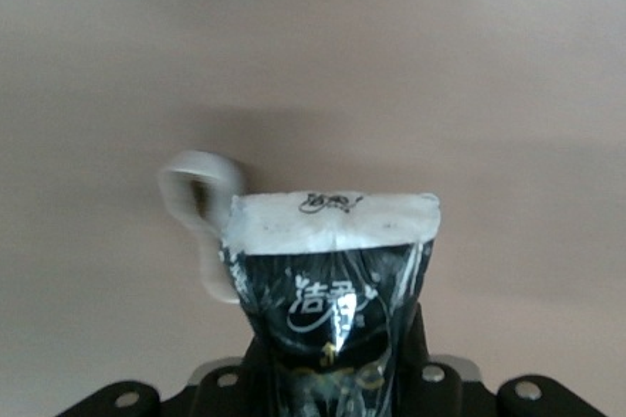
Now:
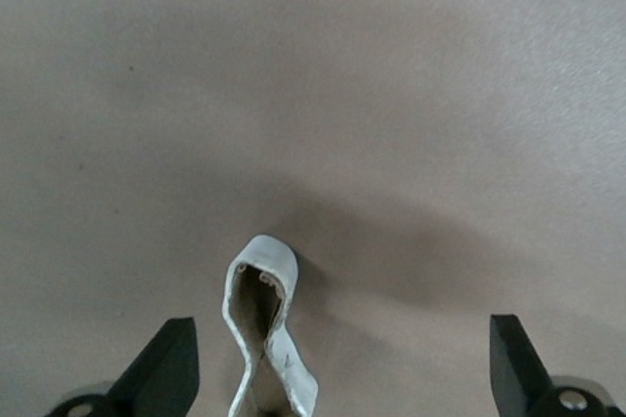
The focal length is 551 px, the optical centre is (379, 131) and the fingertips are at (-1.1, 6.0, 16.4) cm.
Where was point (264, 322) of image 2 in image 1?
[201, 208]
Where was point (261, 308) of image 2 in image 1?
[200, 199]
